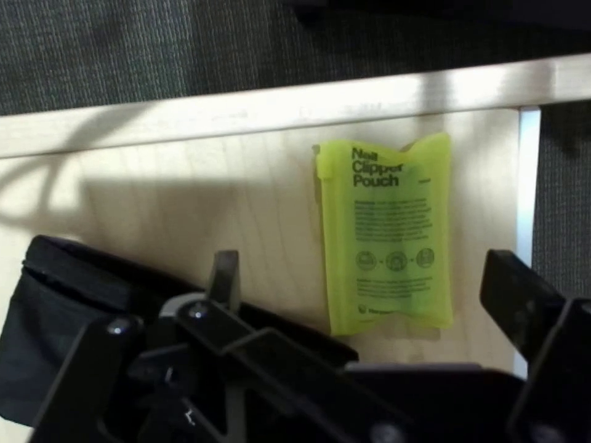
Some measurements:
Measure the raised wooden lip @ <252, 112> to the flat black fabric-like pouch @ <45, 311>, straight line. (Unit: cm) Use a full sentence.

Going straight from the raised wooden lip @ <252, 112> to the flat black fabric-like pouch @ <45, 311> covers 12.5 centimeters.

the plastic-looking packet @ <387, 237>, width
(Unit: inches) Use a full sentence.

The estimated width of the plastic-looking packet @ <387, 237> is 2.3 inches.

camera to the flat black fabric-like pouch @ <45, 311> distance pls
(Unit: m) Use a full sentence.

Seen from the camera, the flat black fabric-like pouch @ <45, 311> lies at a depth of 0.195 meters.

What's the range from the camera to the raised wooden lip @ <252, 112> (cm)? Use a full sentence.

From the lens, the raised wooden lip @ <252, 112> is about 20.4 centimeters away.

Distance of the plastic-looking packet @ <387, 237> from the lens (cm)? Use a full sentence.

Relative to the camera, the plastic-looking packet @ <387, 237> sits at a depth of 20.2 centimeters.

